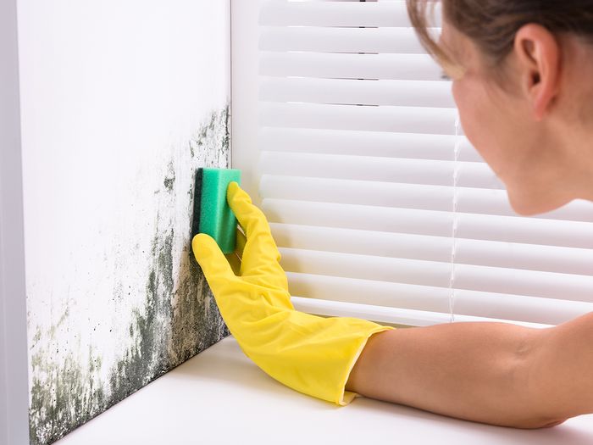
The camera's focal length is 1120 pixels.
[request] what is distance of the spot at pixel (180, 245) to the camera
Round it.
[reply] Estimated at 122 cm.
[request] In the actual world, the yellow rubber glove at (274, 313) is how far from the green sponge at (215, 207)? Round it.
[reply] About 14 cm, straight-line.
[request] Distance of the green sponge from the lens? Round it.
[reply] 125 cm, roughly.
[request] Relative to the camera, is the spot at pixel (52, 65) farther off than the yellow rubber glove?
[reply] Nope.
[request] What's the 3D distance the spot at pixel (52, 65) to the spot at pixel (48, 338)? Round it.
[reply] Just about 25 cm.
